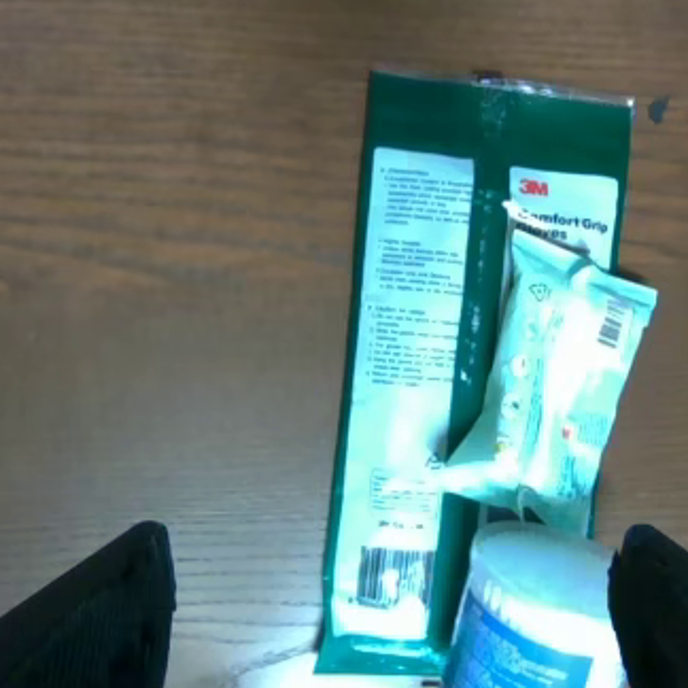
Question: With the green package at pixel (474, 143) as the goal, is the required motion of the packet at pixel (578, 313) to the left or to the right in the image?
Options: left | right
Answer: left

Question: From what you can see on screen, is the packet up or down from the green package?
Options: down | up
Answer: down

